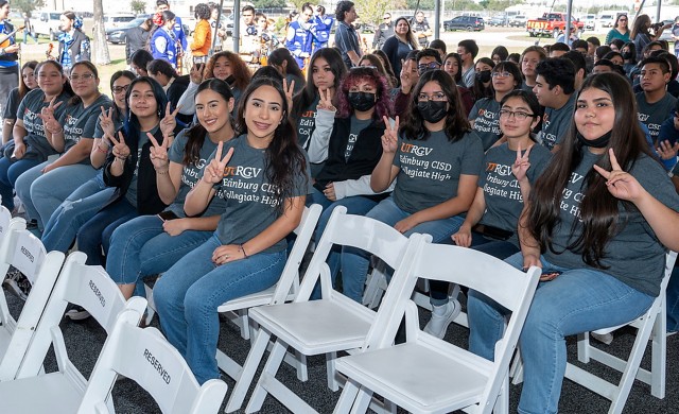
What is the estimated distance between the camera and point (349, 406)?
247 cm

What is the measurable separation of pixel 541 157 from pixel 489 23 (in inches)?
495

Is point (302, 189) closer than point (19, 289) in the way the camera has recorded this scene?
Yes

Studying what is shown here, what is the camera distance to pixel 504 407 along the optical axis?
2.35m

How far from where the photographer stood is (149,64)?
593cm

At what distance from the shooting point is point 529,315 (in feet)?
7.92

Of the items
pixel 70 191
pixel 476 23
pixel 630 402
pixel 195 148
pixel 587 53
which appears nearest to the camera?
pixel 630 402

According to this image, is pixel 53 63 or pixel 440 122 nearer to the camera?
pixel 440 122

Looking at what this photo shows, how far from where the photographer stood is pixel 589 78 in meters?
2.70

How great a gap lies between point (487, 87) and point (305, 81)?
5.33ft

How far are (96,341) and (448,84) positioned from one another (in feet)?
7.10

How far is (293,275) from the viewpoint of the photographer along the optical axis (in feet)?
9.59

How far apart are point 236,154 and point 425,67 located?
2.99 m

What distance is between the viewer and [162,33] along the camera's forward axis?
31.0 feet

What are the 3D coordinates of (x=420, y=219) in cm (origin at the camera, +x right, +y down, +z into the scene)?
(40, 6, 344)

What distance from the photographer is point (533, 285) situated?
2160mm

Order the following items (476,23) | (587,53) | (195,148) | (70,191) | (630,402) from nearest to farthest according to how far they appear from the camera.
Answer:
1. (630,402)
2. (195,148)
3. (70,191)
4. (587,53)
5. (476,23)

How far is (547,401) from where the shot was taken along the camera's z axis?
232 centimetres

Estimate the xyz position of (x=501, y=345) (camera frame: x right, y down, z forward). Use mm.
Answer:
(503, 430, 2188)

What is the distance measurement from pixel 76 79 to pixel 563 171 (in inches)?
137

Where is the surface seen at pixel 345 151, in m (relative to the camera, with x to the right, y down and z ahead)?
(0.03, -0.31, 3.96)

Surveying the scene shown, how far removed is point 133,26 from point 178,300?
942cm

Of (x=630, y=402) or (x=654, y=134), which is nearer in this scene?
(x=630, y=402)
